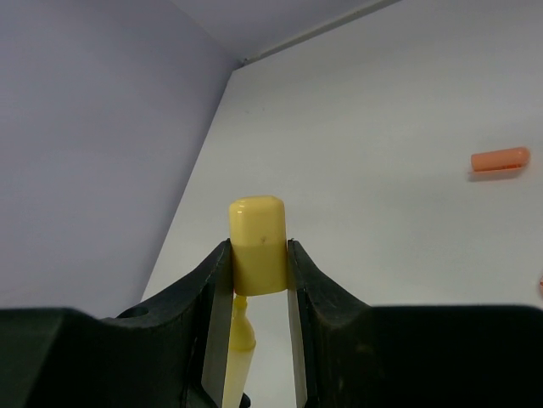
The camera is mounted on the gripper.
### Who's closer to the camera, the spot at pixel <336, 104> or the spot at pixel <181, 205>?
spot at pixel <336, 104>

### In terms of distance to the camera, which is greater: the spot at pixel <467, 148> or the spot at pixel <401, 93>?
spot at pixel <401, 93>

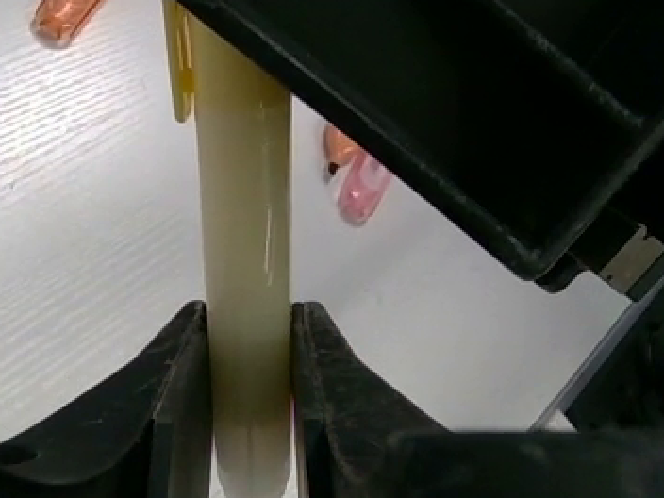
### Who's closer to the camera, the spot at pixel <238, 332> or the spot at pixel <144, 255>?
spot at pixel <238, 332>

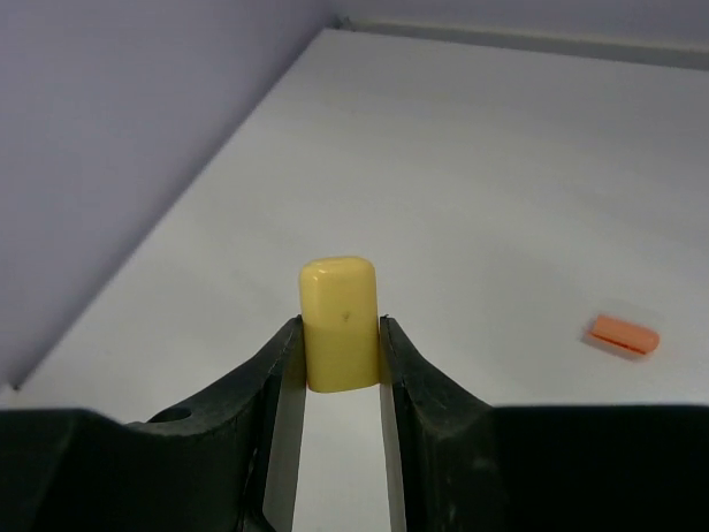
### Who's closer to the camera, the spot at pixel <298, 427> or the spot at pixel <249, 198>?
spot at pixel <298, 427>

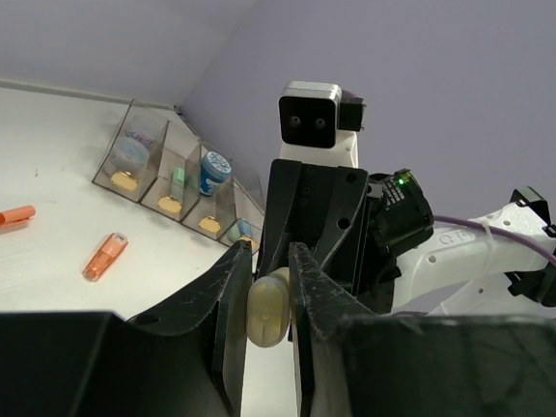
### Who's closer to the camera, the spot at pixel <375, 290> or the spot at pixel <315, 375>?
spot at pixel <315, 375>

